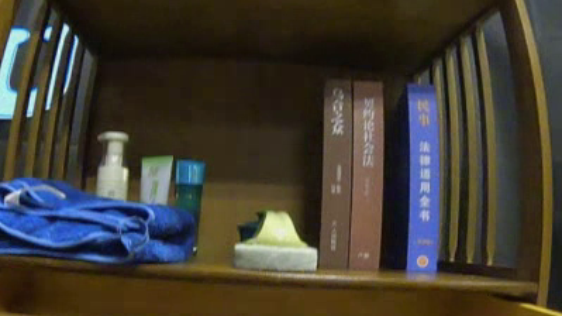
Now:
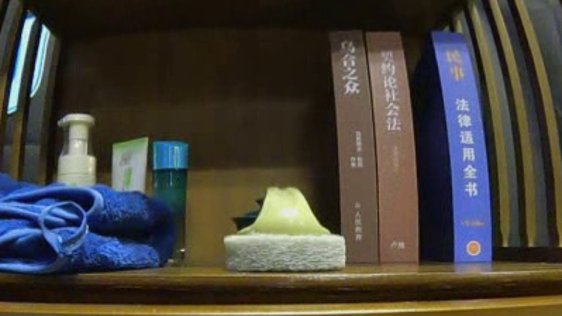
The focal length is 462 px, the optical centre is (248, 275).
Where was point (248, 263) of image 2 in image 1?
[250, 264]
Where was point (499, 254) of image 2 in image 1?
[442, 267]
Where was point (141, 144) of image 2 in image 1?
[166, 161]
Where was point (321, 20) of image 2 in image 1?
[320, 60]
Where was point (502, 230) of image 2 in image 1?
[447, 248]
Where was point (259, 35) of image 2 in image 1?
[268, 70]
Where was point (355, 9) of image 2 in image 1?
[349, 52]
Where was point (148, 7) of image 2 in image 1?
[176, 41]
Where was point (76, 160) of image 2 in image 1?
[113, 171]
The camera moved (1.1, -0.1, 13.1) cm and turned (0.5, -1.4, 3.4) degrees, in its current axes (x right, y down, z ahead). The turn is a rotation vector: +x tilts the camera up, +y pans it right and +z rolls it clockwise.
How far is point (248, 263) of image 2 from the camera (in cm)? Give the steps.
In image 1: (250, 264)
Lens distortion: small
Without the rotation = (250, 264) rotated by (-0.5, 1.4, -3.4) degrees = (261, 268)
Shift in x = 261 - 248 = 13 px
Pixels from centre = 261 - 248 = 13 px
Depth = (focal length × move right - pixels from centre × move ahead) / shift = (462 × 1.1 - 13 × 13.1) / 13 = (508.2 - 170.3) / 13 = 337.9 / 13 = 26.0 cm
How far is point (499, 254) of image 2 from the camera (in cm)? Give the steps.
In image 1: (442, 267)
Lens distortion: too large to triangulate
Estimated depth ≈ 42.8 cm
